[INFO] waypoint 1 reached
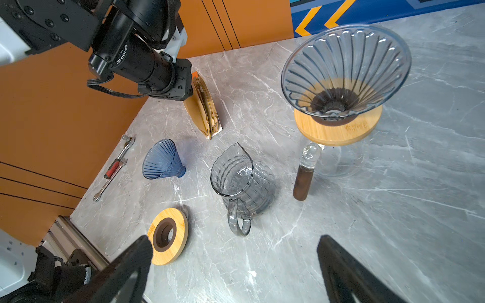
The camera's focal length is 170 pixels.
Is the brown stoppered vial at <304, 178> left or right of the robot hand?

From what I can see, right.

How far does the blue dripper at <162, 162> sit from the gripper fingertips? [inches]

The blue dripper at <162, 162> is 15.0 in away.

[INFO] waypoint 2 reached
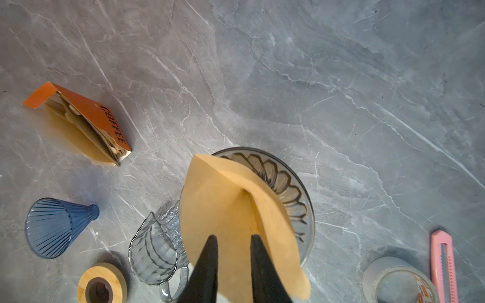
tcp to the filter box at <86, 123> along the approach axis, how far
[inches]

Still 8.9 in.

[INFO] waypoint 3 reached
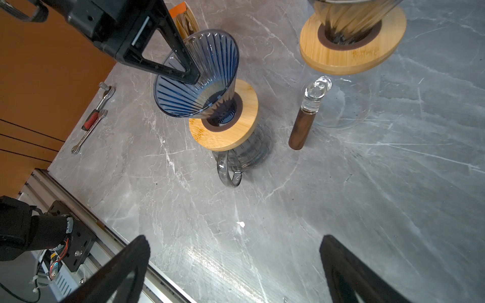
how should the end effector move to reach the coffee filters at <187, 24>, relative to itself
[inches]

The fingertips need to go 4.0 in left, 5.7 in up and 15.0 in forward.

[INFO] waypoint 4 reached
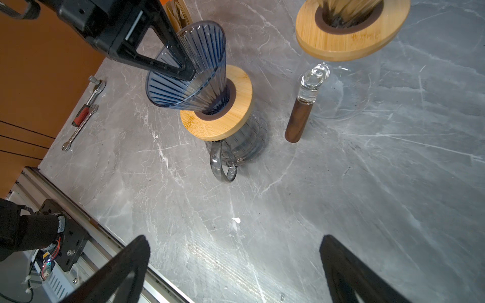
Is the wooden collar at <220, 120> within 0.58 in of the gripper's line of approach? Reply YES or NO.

NO

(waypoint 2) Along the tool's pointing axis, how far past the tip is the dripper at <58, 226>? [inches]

6.5 in or so.

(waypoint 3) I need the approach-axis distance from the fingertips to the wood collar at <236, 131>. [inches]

I'd say 5.2 in.

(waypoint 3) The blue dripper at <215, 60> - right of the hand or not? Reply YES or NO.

NO

